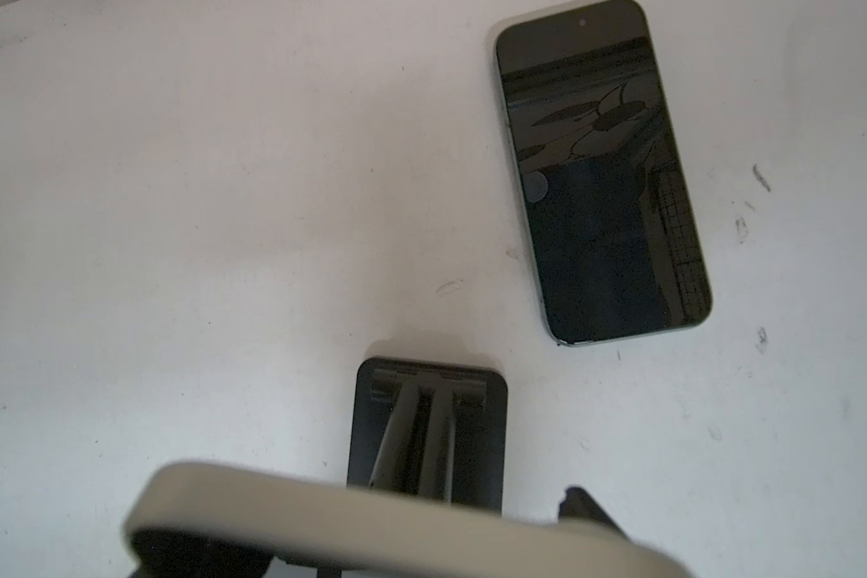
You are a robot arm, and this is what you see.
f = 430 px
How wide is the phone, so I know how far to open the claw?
2.8 inches.
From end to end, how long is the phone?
5.9 inches.
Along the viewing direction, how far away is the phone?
8.0 inches.
